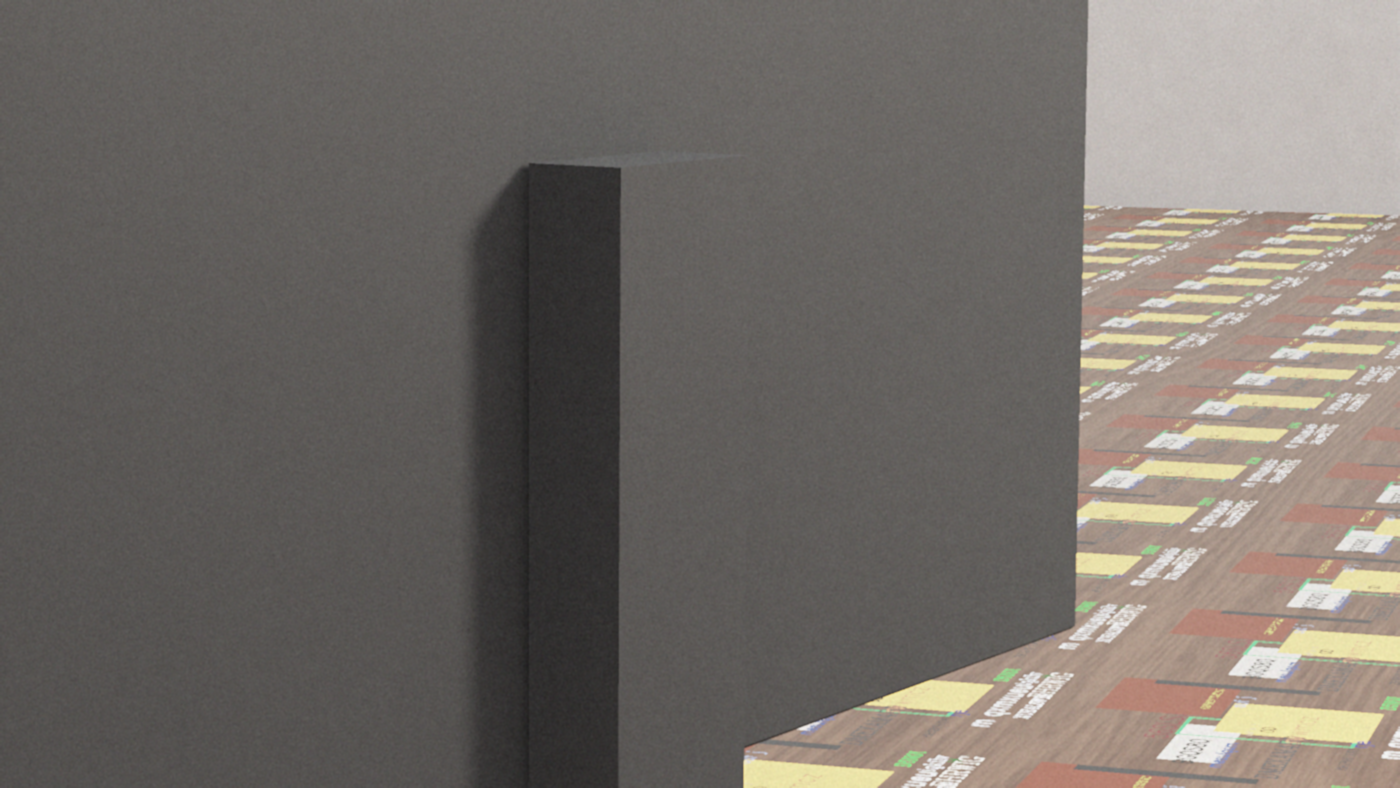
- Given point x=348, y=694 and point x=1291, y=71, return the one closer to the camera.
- Point x=348, y=694.
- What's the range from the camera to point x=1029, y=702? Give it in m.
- Approx. 1.53 meters.
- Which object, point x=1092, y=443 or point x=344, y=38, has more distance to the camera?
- Point x=1092, y=443.
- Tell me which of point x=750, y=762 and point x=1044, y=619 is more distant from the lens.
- Point x=750, y=762.
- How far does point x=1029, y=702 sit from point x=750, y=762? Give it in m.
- Approx. 0.17 meters.
